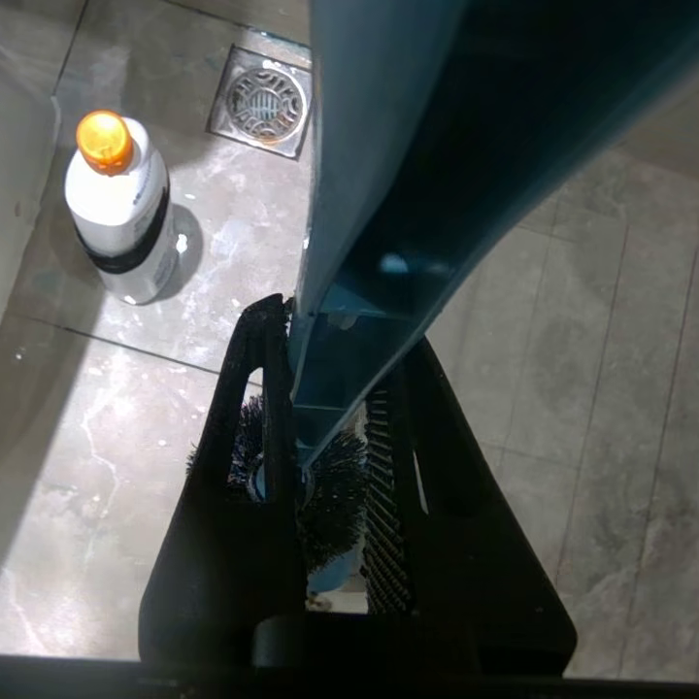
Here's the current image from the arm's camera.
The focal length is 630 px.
Input: Camera-frame coordinates of the white bottle (x right, y down, z forward), in millimetres?
Output: (-90, -98, 378)
